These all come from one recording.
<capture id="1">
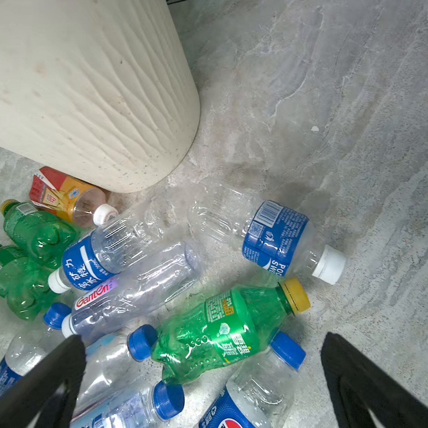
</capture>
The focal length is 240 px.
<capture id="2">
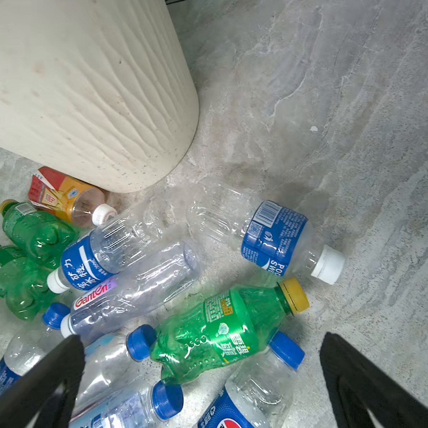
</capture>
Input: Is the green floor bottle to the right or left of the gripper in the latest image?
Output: Left
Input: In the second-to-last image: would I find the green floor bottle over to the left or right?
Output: Left
